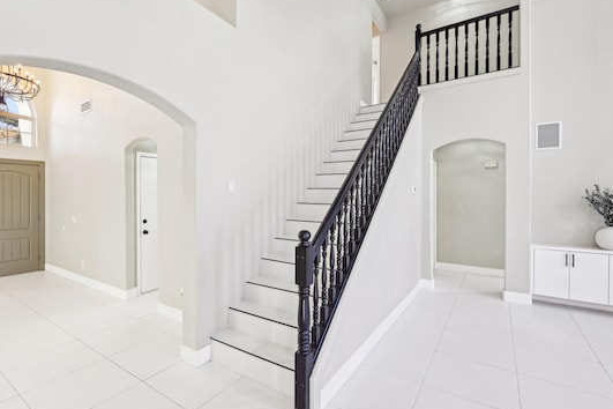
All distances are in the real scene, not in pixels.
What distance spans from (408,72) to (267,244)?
10.5ft

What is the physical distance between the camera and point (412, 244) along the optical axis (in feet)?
14.9

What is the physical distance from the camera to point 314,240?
2.15 metres

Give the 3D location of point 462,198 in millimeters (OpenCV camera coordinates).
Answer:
(3034, -129, 6293)

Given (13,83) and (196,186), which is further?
(13,83)

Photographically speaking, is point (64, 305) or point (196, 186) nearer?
point (196, 186)

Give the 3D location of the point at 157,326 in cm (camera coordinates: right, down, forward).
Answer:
(-177, 144, 356)

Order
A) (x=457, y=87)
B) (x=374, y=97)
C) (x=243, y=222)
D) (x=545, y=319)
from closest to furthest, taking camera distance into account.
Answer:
(x=243, y=222) < (x=545, y=319) < (x=457, y=87) < (x=374, y=97)

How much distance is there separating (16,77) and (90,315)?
335 centimetres

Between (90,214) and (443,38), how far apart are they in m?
7.34

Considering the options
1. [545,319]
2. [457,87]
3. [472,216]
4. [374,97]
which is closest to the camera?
[545,319]

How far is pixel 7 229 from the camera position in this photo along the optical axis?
5.60 m

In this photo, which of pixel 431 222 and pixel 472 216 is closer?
pixel 431 222

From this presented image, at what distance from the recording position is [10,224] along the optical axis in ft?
18.6

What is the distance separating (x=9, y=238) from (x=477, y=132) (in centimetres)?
855

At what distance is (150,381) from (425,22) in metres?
7.58

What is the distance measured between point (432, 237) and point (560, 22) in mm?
3645

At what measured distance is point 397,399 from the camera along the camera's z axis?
236 centimetres

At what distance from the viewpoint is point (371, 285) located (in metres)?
3.05

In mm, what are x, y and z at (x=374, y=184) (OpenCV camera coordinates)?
(682, -208, 3203)

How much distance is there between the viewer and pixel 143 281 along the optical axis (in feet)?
15.1

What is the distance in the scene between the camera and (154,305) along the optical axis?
419 centimetres

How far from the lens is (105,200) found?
4712 mm
